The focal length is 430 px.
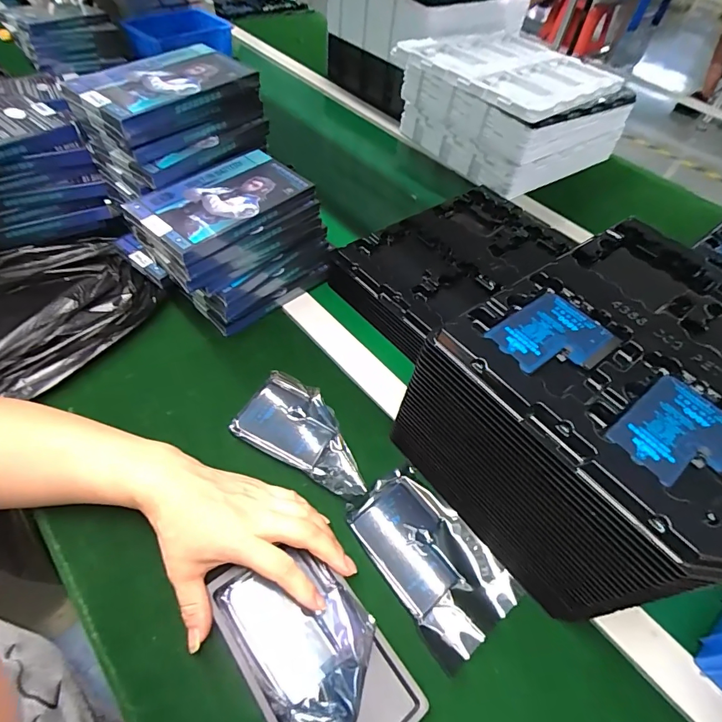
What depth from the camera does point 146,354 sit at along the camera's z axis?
459mm

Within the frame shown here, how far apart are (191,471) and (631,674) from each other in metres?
0.372

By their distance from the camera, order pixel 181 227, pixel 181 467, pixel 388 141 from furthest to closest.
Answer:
pixel 388 141
pixel 181 227
pixel 181 467

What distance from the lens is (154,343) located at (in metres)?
0.473

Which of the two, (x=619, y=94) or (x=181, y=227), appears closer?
(x=181, y=227)

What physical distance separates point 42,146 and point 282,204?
265 mm

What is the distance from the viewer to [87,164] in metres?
0.486

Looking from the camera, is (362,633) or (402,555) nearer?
(362,633)

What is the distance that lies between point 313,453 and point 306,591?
0.127m

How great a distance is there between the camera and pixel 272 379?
0.461 metres

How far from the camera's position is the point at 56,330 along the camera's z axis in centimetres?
46.2

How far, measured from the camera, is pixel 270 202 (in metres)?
0.437

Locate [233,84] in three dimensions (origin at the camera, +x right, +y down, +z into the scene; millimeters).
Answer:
(-134, -290, 452)

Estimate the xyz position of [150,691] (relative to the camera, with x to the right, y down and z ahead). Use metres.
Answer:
(-0.145, 0.227, 0.296)

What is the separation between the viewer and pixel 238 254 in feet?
1.414

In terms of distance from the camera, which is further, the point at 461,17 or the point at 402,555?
the point at 461,17

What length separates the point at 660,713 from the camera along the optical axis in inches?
12.32

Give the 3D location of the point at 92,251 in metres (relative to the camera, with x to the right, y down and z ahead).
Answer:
(-0.332, -0.136, 0.533)

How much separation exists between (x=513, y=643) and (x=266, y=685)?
18.7cm

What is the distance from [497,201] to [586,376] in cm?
41.0

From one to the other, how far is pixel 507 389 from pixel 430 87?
0.645m

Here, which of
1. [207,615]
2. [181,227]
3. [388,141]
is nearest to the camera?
[207,615]

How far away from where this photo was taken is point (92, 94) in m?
0.401
